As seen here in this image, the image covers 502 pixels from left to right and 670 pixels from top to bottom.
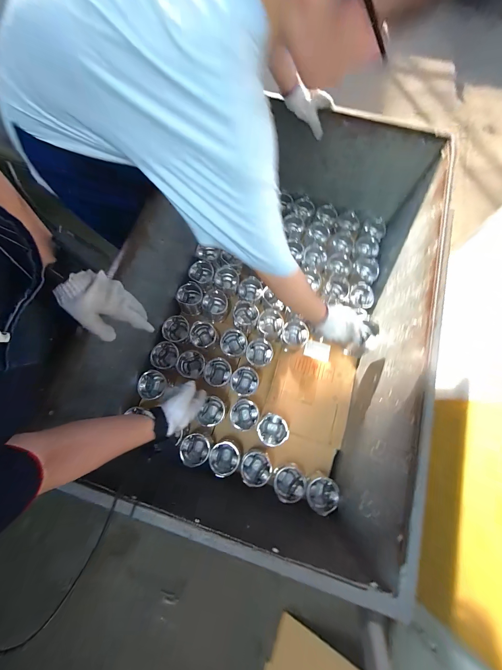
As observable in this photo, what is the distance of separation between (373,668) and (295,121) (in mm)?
1716

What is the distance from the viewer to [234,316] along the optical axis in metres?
0.850

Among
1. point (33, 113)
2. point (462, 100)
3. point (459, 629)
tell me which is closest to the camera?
point (33, 113)

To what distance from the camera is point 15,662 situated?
2.016 feet

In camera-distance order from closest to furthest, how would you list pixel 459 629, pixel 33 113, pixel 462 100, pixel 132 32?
1. pixel 132 32
2. pixel 33 113
3. pixel 459 629
4. pixel 462 100

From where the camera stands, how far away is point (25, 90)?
1.267 feet

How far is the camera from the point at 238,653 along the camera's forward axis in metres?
1.004

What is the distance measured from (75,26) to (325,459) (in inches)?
40.18

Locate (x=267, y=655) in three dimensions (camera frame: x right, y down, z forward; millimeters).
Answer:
(62, 1229, 934)

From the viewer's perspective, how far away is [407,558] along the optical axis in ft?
1.317

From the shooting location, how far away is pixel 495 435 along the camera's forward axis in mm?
1067

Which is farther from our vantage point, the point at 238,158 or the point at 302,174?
the point at 302,174

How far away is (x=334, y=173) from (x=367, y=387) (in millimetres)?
751

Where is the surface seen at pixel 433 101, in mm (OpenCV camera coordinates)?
(1317, -1685, 1761)

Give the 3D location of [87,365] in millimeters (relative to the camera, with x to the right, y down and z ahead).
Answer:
(-350, 66, 521)

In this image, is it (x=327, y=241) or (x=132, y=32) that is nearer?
(x=132, y=32)

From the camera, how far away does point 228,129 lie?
0.328 m

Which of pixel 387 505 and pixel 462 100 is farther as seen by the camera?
pixel 462 100

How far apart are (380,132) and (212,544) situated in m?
1.080

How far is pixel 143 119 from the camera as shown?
0.344m

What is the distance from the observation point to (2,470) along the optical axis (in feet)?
1.067

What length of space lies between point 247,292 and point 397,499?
2.393ft

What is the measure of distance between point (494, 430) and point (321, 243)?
112.8 cm
